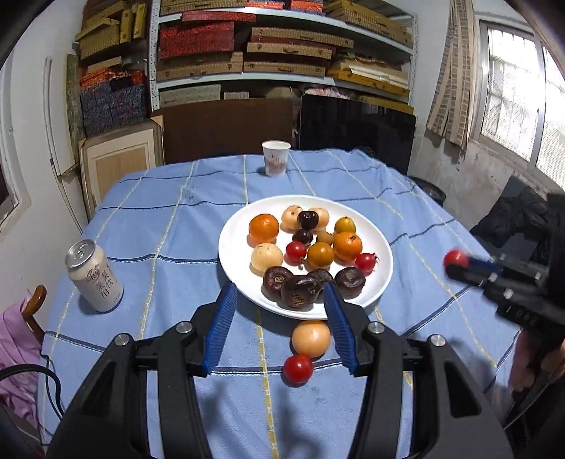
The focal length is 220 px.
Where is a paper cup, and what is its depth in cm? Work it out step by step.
Pixel: (275, 150)
Edge pixels: (264, 158), (287, 158)
Size in pixels = 287 - 264 = 23 px
True size ~ 5.8 cm
Depth = focal length * true size / size in pixels = 220 * 5.8 / 23 = 55.5 cm
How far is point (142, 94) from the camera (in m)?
0.973
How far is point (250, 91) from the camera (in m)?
1.183
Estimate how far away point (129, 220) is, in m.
0.377
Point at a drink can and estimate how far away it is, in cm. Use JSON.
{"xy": [95, 262], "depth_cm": 19.3}
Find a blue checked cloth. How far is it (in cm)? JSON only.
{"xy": [158, 225], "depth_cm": 37.5}
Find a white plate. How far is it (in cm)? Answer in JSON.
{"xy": [234, 250], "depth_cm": 30.8}
